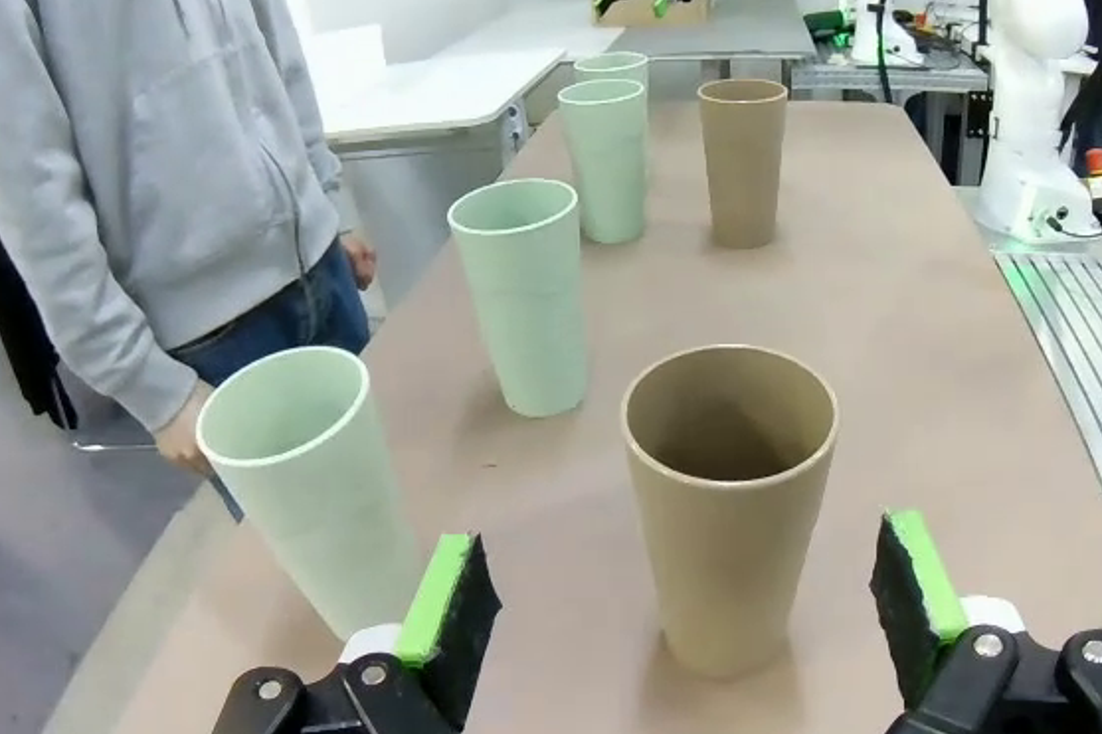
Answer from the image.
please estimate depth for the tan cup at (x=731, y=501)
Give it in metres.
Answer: 0.25 m
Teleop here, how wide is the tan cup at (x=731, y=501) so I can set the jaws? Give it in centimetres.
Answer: 7 cm
